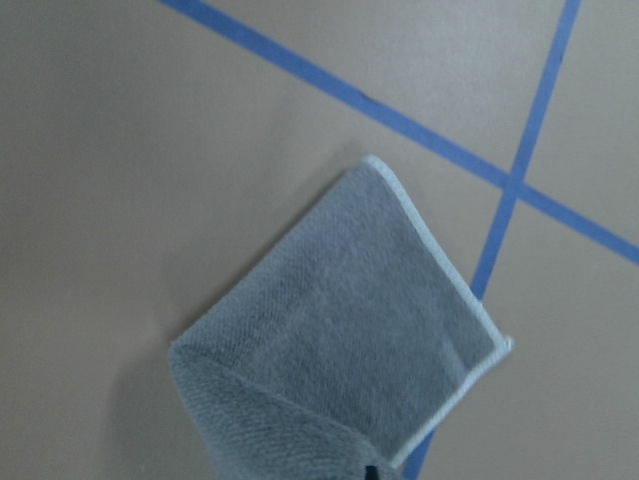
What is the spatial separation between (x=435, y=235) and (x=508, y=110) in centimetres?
8.5

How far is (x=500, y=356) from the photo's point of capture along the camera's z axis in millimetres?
253

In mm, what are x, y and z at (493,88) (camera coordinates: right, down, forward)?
(97, -85, 258)

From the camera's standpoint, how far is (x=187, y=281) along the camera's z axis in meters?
0.21

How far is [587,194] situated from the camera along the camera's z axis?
0.28 m

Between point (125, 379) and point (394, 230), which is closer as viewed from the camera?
point (125, 379)

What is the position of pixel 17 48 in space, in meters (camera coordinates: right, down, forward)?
(-0.127, -0.081, 0.193)

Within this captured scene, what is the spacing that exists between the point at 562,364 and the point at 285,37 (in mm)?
236

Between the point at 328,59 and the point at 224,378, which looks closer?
the point at 224,378

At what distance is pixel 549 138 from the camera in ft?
0.88

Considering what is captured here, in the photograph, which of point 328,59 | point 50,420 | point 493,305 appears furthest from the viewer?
point 493,305

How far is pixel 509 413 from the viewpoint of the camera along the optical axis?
25.7cm

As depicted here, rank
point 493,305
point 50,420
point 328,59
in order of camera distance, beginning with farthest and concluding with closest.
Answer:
point 493,305 → point 328,59 → point 50,420

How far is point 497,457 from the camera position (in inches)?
10.03

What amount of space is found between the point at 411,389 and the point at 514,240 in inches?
4.00

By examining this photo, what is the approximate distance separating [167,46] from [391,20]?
4.50 inches

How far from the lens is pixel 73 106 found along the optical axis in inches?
7.83

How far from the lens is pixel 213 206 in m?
0.21

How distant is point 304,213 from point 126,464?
0.451ft

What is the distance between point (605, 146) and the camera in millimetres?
280

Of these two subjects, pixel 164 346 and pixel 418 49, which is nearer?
pixel 164 346

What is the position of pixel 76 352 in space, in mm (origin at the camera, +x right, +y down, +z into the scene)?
(-104, 47, 199)

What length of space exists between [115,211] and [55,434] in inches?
3.85
